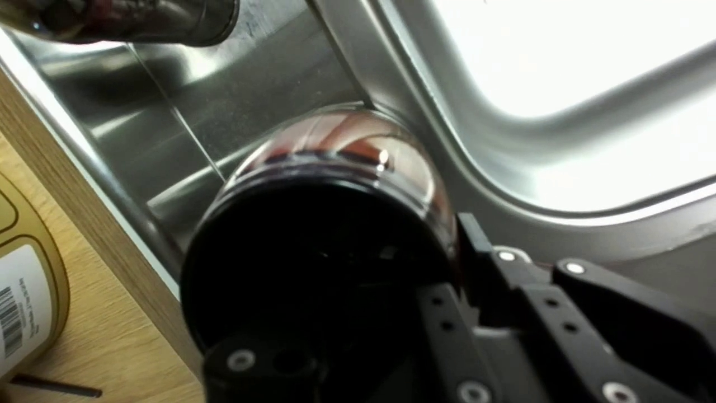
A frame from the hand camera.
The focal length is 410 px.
pixel [693, 160] camera distance = 9.2 inches.
pixel [570, 342] distance from viewpoint = 3.3 inches.
which farther pixel [502, 165] vs pixel [518, 198] = Pixel [502, 165].
true distance pixel [190, 139] to pixel [502, 165] = 7.8 inches.
pixel [190, 139] depth from viewpoint = 8.6 inches.
nearer item, pixel [212, 22] vs pixel [522, 146] = Pixel [212, 22].
